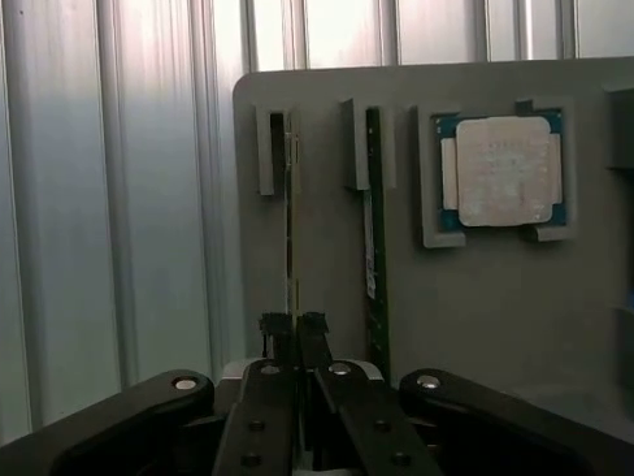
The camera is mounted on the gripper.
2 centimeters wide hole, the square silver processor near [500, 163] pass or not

Nope

